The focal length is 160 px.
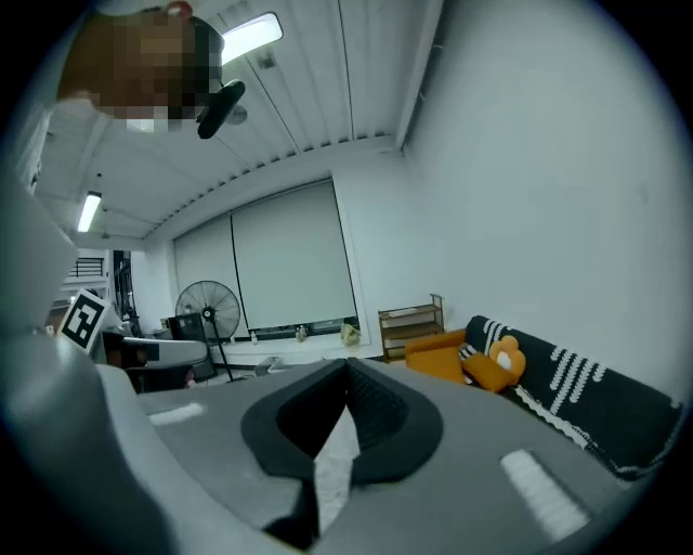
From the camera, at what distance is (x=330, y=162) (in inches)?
74.93

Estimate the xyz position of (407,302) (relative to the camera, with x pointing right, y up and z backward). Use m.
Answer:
(0.772, -0.301, -1.887)

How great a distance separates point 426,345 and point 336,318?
1231 mm

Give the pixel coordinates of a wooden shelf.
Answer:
(410, 320)

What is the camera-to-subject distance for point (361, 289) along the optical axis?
194.4 centimetres

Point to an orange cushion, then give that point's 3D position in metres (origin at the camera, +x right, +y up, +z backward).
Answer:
(439,352), at (0.719, -0.563, -1.071)

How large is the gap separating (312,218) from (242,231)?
1181mm

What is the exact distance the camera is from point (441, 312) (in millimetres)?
1553

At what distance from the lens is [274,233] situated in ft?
7.308

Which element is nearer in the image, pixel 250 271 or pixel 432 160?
pixel 432 160

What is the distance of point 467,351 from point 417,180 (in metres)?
1.949

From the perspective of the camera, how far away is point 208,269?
7.891 ft

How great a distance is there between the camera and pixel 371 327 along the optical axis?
1.940 meters

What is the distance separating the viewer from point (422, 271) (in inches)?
73.10

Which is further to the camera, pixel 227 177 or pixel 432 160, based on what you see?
pixel 227 177

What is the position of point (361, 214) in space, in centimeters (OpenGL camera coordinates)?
(21.6, 78.1, -192.6)

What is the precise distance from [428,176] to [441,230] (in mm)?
636

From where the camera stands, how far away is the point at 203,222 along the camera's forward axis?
2.345 meters

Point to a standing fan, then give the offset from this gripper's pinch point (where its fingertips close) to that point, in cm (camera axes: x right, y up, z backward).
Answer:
(207, 309), offset (-163.0, -32.7, -152.4)

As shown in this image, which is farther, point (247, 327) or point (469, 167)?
point (247, 327)
